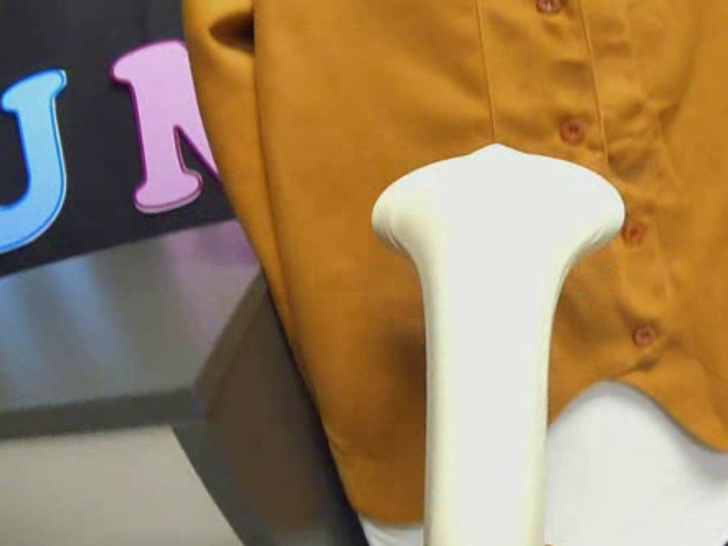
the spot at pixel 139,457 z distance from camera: 0.207 metres
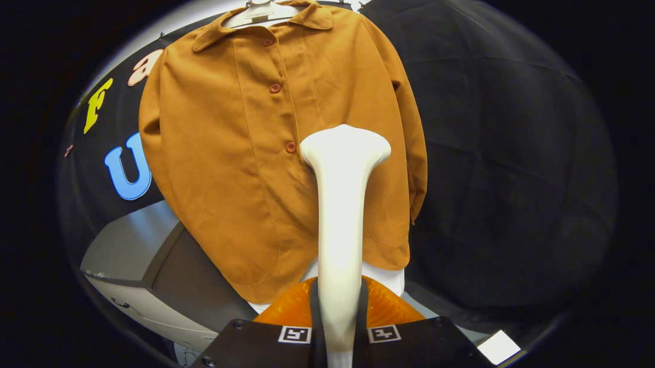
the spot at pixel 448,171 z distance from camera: 0.585 metres
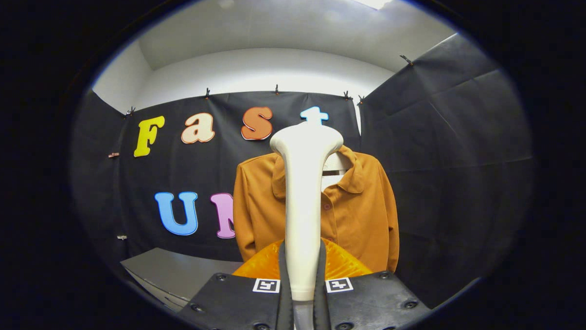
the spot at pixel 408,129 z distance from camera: 0.676 metres
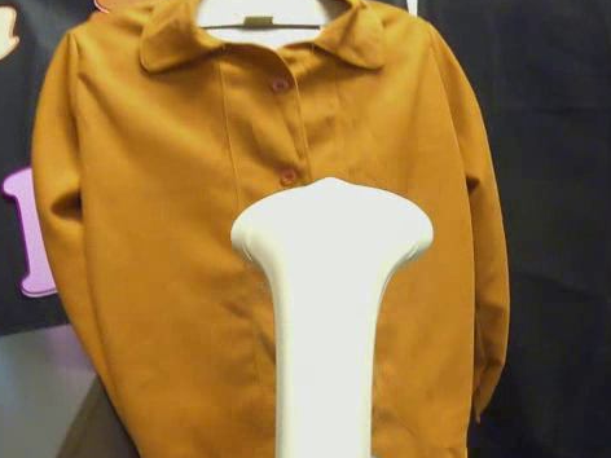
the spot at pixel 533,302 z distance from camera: 0.735 metres
